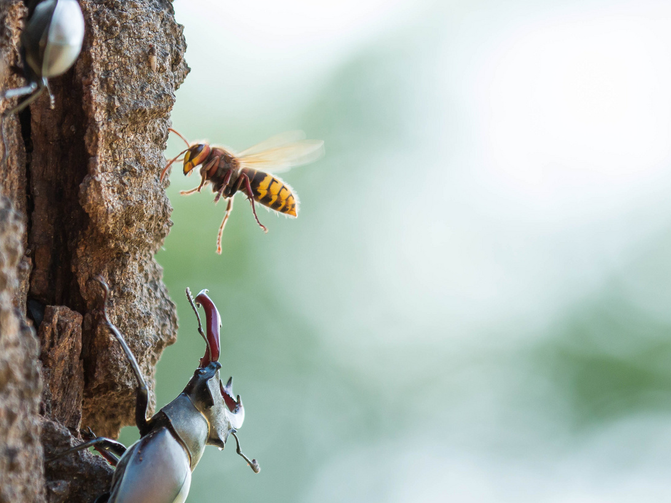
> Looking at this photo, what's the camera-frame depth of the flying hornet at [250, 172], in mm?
222 millimeters.
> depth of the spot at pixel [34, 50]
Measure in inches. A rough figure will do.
5 inches.
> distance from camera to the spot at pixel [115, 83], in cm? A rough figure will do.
16 centimeters.
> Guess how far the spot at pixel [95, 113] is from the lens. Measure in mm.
160 millimeters.
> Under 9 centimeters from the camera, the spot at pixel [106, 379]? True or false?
False.
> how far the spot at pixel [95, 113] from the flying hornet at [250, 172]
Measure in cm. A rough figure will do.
7 centimeters.
